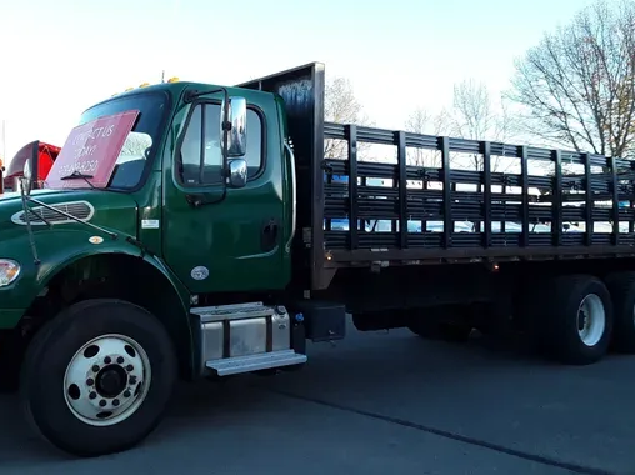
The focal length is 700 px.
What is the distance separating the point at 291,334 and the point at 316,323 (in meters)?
0.24

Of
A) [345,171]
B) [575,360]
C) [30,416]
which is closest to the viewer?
[30,416]

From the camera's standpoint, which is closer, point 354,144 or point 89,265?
point 89,265

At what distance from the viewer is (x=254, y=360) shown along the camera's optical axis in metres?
5.51

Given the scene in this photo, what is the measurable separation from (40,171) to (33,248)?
11.1ft

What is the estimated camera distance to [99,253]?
4848 mm

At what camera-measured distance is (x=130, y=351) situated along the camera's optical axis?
489cm

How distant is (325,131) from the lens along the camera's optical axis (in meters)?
6.17

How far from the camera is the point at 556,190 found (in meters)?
8.26

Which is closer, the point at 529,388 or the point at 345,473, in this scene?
the point at 345,473

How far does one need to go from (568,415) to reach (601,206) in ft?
11.4

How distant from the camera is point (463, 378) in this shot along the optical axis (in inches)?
307

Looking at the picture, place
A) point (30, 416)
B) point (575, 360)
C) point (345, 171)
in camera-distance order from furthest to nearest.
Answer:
point (575, 360), point (345, 171), point (30, 416)

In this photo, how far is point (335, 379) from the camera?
7.48 meters

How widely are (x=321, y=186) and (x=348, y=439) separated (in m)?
2.07

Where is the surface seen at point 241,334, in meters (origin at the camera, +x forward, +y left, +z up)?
(5.58, 0.60, -0.77)

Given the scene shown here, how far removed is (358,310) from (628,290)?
14.0ft

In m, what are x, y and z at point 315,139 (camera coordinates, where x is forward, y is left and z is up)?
(6.00, 0.02, 0.84)

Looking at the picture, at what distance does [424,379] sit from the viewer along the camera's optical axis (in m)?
7.68

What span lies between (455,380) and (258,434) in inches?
116

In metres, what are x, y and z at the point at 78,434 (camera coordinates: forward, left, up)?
(4.63, 1.60, -1.32)

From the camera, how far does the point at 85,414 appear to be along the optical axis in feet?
15.4

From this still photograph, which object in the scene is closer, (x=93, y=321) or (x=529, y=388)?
(x=93, y=321)
